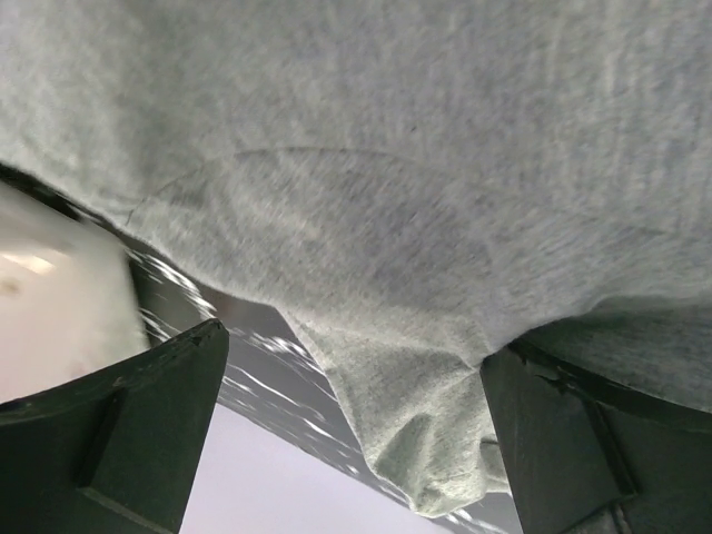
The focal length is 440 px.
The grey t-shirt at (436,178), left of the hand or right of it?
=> right
